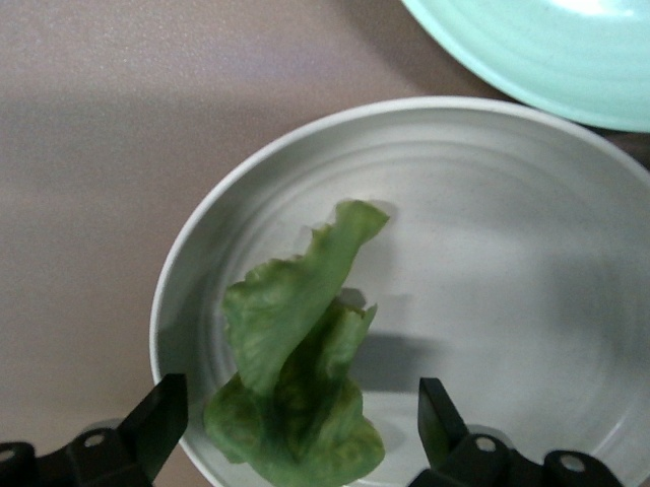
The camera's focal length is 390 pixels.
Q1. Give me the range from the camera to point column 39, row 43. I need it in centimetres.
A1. about 14 centimetres

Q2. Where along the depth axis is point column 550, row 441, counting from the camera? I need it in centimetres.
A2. about 17 centimetres

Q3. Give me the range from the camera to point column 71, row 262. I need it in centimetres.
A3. about 17 centimetres

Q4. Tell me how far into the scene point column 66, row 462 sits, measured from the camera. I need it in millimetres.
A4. about 101 millimetres

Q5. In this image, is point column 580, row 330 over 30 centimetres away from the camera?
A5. no

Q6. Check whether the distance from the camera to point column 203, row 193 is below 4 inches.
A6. no

